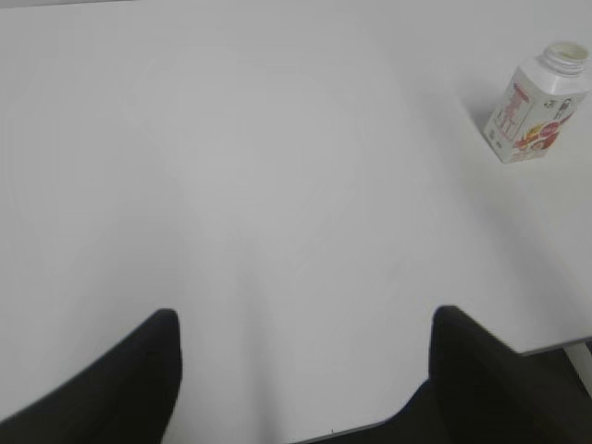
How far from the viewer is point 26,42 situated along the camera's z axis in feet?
1.69

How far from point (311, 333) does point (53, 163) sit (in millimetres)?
272

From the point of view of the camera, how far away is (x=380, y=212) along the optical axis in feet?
1.25

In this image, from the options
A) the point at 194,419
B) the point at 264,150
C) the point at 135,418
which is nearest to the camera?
the point at 135,418

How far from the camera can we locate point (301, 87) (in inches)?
18.97

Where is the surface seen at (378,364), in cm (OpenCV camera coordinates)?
(5.3, 10.3, 30.2)

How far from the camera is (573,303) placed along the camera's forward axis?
336mm

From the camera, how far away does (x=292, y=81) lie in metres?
0.49

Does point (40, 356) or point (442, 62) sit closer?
point (40, 356)

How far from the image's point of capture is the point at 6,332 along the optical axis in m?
0.31

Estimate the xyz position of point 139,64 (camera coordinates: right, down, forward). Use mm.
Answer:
(-173, -157, 496)

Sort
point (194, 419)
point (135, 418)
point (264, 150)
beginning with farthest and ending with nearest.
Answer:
point (264, 150) → point (194, 419) → point (135, 418)

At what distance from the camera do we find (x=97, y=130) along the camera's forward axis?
429mm

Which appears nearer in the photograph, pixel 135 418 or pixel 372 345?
pixel 135 418

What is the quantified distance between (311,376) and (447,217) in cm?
17.6

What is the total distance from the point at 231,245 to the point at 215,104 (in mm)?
174

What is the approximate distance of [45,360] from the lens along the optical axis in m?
0.30

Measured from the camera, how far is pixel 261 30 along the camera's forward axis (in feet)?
1.79

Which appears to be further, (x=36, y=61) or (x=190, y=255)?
(x=36, y=61)

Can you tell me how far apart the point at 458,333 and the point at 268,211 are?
28.5 centimetres

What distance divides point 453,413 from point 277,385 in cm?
20.8

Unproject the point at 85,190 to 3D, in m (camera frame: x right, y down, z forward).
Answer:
(-0.179, -0.016, 0.384)

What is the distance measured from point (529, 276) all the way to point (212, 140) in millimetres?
293
